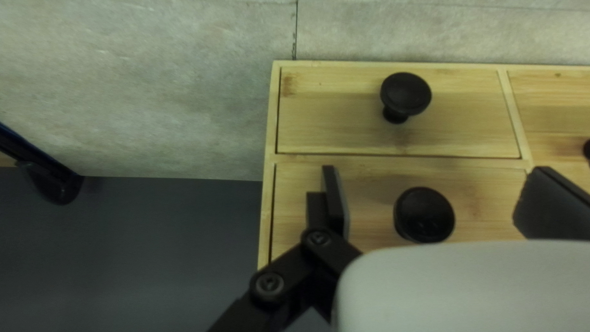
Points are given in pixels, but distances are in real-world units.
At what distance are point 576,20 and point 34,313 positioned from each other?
25.11 inches

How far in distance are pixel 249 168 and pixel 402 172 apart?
27.4 centimetres

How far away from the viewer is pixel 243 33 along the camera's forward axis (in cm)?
22.3

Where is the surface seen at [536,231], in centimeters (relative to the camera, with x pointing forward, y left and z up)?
(14.0, -10.3, -2.8)

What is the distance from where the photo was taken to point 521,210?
0.151 metres

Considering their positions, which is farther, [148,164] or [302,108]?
[148,164]

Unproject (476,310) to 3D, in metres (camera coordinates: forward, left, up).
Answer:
(0.065, -0.036, -0.029)

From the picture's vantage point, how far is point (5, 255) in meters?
0.458

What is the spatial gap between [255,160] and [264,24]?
0.219 metres

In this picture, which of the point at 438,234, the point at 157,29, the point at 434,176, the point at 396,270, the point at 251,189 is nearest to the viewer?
the point at 396,270

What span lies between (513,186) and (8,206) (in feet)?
2.042

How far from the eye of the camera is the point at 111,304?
1.441 feet

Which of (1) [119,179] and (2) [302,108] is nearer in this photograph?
(2) [302,108]

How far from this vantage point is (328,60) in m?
0.244

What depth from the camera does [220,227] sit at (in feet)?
1.560

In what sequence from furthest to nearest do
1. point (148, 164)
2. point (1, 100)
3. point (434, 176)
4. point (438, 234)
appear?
point (148, 164), point (1, 100), point (434, 176), point (438, 234)

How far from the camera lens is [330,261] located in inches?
3.81

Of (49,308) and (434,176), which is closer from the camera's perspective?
(434,176)

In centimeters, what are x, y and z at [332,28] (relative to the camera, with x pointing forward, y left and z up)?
(21.7, -2.4, 9.1)

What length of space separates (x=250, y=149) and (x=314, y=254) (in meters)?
0.298

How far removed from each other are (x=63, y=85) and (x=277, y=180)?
22.4 centimetres

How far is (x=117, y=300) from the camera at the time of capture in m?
0.441

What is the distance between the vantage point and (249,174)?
1.502ft
